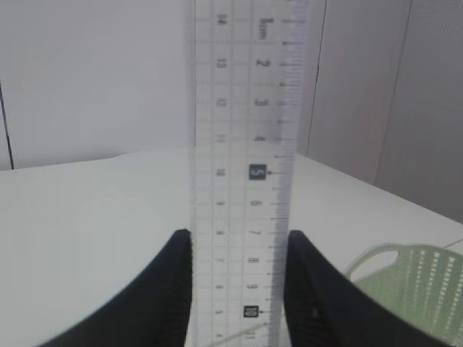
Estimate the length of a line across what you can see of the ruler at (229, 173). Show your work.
Actual size ≈ 2.9 cm
Edge pixels: (192, 173), (291, 173)
Apparent size = 291 − 192 = 99 px
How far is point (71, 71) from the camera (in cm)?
74.5
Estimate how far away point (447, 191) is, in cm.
109.6
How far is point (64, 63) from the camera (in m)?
0.734
